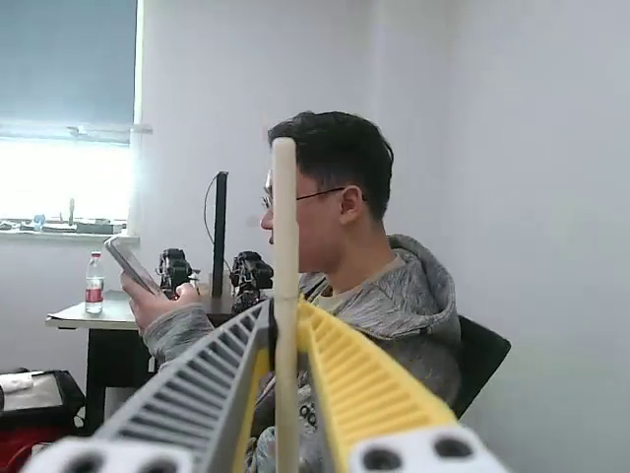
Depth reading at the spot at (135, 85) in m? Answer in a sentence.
I'd say 1.89 metres.
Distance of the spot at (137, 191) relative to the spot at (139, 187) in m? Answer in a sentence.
I get 0.02 metres.
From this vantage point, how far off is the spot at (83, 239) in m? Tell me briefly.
About 1.91 metres from the camera.
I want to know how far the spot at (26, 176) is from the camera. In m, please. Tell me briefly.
Around 1.87 metres.
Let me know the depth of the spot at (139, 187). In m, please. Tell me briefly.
Depth: 1.90 metres.
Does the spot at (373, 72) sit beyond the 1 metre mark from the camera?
yes
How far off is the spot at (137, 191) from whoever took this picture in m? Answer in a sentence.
It's 1.89 metres away.
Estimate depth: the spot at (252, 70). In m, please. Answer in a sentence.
That's 1.93 metres.
